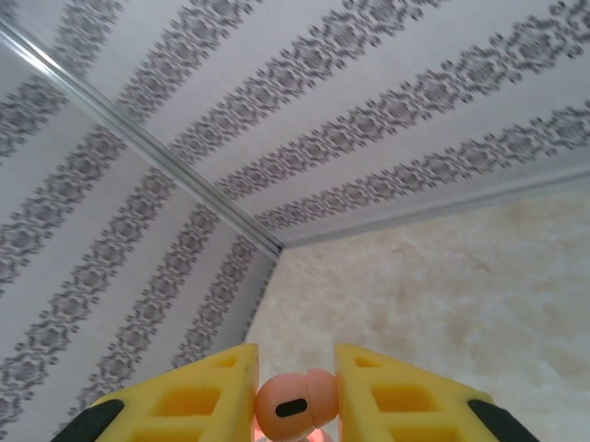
Guess how far pixel [402, 100] is from the lens.
A) 0.374m
B) 0.526m
C) 0.741m
Answer:
B)
How far away does pixel [244, 265] sit from the point where this was shot?
A) 0.942m
B) 0.459m
Answer:
A)
depth from camera for pixel [366, 239]
A) 1.505m
B) 1.055m
C) 0.739m
Answer:
C)
how far is pixel [167, 20] from pixel [244, 265] in real life
A) 1.193m
B) 0.576m
C) 5.112m
D) 2.470m
Answer:
B)
